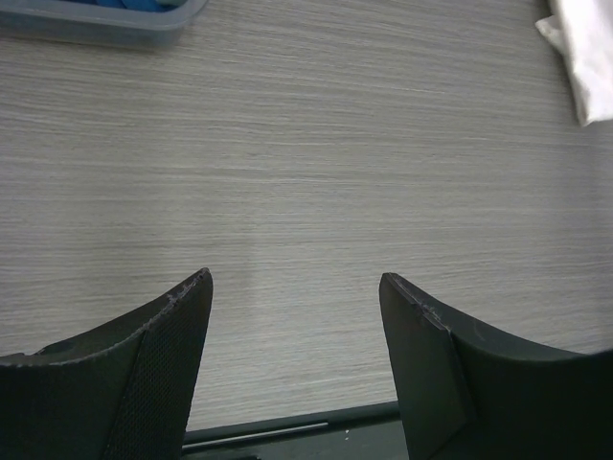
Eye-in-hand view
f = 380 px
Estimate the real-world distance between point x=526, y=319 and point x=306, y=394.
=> 27.3 centimeters.
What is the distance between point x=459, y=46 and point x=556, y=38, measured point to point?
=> 15.3 centimeters.
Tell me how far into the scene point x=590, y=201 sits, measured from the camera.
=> 47.9 centimeters.
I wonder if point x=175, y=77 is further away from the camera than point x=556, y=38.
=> No.
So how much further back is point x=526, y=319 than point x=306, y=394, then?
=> 8.1 centimeters.
